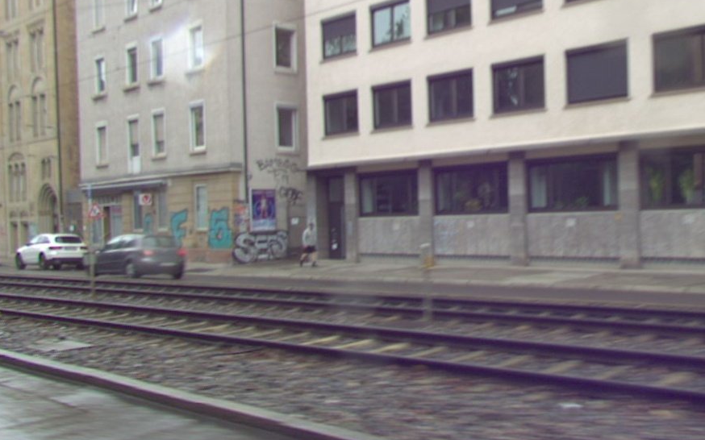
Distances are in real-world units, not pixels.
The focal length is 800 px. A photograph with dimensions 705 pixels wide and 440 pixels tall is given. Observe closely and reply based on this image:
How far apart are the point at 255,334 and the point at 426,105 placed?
18.0m

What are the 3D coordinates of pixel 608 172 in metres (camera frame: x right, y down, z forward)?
(7.69, -1.42, 23.35)

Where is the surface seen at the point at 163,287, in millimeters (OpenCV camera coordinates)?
(-4652, 1656, 21411)

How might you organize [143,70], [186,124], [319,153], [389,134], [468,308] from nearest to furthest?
1. [468,308]
2. [389,134]
3. [319,153]
4. [186,124]
5. [143,70]

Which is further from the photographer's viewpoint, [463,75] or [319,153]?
[319,153]

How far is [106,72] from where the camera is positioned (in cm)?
4330

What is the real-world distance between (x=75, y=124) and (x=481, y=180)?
90.1 ft

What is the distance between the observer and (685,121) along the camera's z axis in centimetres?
2075

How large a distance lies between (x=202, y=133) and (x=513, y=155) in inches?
625

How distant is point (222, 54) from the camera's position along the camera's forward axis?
3497cm

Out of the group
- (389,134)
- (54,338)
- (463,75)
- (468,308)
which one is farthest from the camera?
(389,134)

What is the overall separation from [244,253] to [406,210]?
715 centimetres

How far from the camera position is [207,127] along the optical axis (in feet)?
118

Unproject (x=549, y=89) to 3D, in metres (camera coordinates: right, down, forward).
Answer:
(6.10, -3.95, 24.26)

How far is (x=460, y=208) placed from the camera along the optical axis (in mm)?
29531

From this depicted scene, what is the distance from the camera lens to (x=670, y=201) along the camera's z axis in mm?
21300

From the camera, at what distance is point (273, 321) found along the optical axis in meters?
12.6

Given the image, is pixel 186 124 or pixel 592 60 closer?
pixel 592 60

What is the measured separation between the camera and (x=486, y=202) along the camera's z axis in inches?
1059

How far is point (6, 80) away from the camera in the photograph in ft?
177

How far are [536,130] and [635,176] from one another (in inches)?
154

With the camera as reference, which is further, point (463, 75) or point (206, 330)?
point (463, 75)

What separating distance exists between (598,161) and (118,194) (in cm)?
2722
